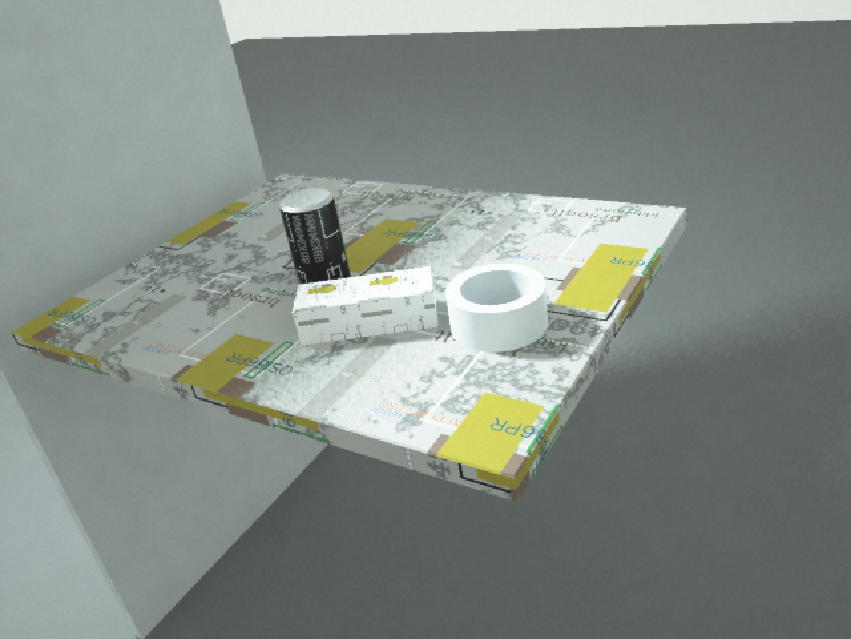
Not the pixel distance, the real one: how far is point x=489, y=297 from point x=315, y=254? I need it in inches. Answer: 8.5 inches.
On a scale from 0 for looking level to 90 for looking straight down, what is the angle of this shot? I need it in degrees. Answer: 31°.
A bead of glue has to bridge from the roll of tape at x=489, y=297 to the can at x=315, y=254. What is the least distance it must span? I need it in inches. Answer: 6.5 inches.
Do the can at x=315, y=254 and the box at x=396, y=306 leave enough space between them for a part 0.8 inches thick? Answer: Yes.
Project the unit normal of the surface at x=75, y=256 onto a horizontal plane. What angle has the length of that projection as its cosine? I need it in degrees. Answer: 0°.
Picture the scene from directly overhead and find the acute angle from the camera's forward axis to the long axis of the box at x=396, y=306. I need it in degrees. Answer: 87°.
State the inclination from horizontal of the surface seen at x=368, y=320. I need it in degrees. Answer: 90°.
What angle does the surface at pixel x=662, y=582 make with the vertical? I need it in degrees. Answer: 90°.
